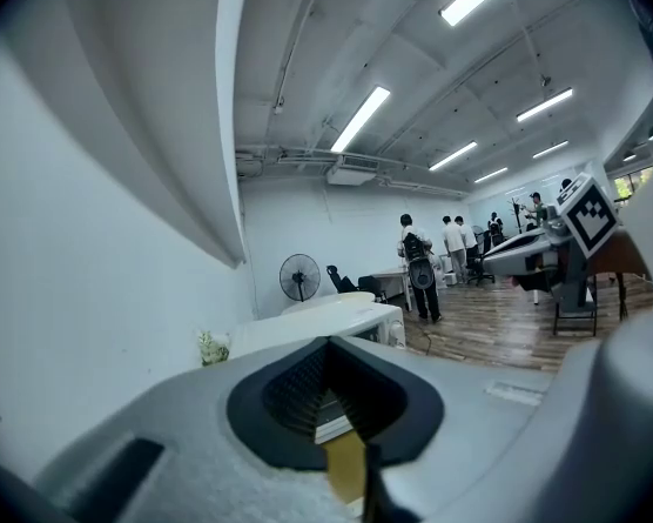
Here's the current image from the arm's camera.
Need to know the nearer one: point column 273, row 173 or point column 220, row 297.

point column 220, row 297

Check whether the distance from the camera to point column 159, row 221 is below 70 cm. Write 1 for yes and 0 for no.

1

Depth check: which is nearer the camera, point column 289, row 272 or point column 172, row 214?

point column 172, row 214

Compare the depth of point column 484, row 260 and point column 181, row 252; which is closer to the camera?

point column 181, row 252

Give me the direct distance from point column 484, row 260 to point column 172, row 214. Report lengths in cm.

approximately 496.7 cm

Between point column 159, row 221 and point column 181, row 252, what's the distance? Report lengths in cm.

approximately 16.0 cm

